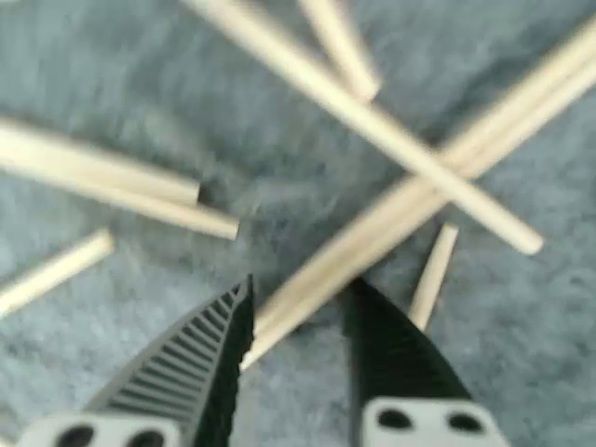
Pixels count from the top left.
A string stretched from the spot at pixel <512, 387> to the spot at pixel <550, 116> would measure 8.3 cm.
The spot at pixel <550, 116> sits 10.8 cm from the camera.
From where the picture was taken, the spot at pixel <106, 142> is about 12.6 cm away.
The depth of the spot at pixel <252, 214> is 12.7 cm.
